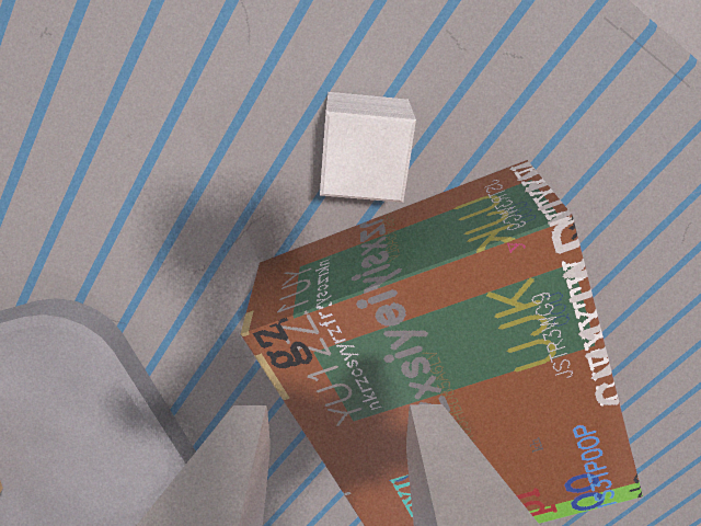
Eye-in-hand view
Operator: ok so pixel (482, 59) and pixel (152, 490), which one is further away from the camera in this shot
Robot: Pixel (152, 490)
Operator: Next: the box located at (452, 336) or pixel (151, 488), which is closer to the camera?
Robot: The box located at (452, 336)
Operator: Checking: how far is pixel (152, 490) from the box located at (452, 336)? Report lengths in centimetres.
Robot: 19.4 centimetres
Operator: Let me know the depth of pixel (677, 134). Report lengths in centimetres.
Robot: 20.3 centimetres
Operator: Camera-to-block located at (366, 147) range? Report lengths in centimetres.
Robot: 17.6 centimetres
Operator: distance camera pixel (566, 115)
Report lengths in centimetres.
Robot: 19.9 centimetres
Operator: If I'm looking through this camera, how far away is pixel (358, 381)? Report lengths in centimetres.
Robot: 19.5 centimetres
